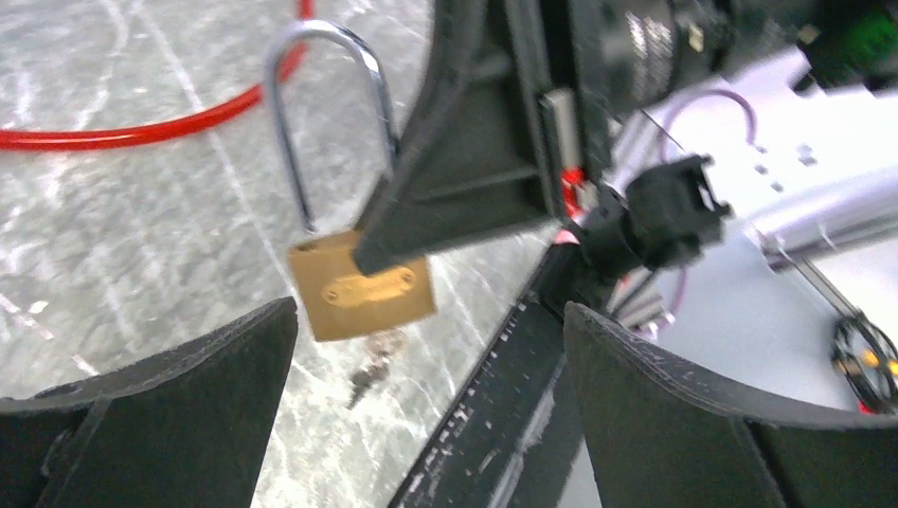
Would you say the padlock at (x=357, y=304) is left or right of the gripper?
1. left
2. right
-> 1
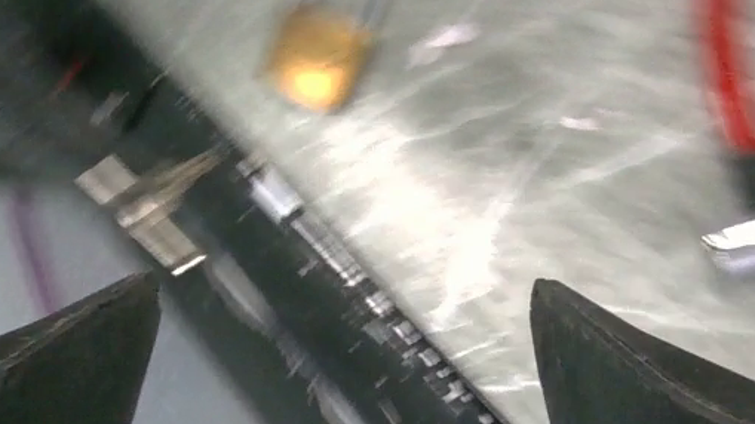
Would you say the brass padlock at (x=325, y=40) is left or right of the gripper?
1. left
2. right
-> 1
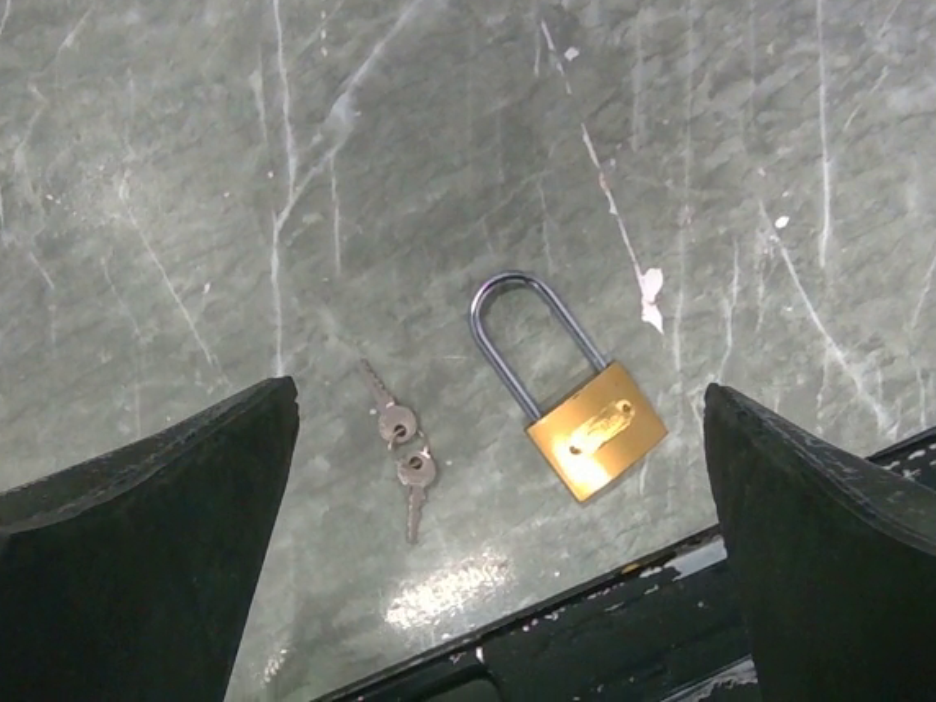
Would you say the brass padlock at (x=598, y=432) is left or right of the gripper?
1. left
2. right
-> 2
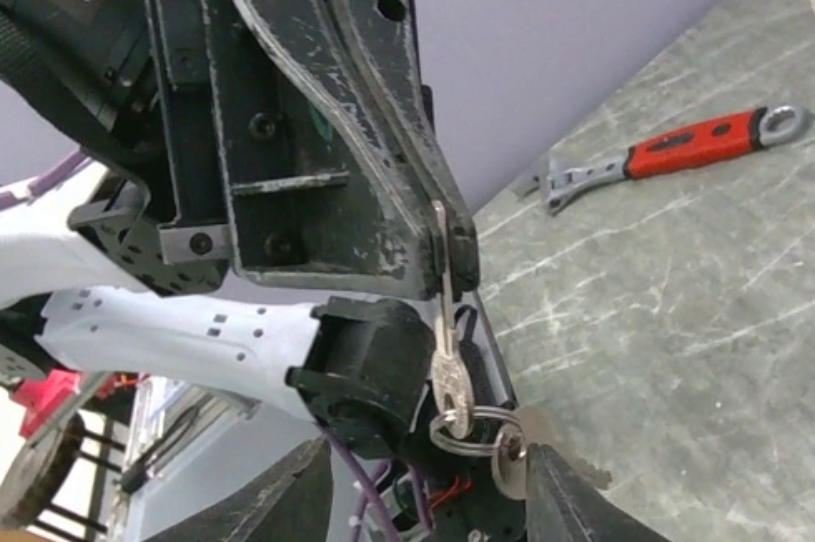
Would you say the red-handled wrench at (x=712, y=142) is left or right of the gripper?
1. left
2. right
-> 2
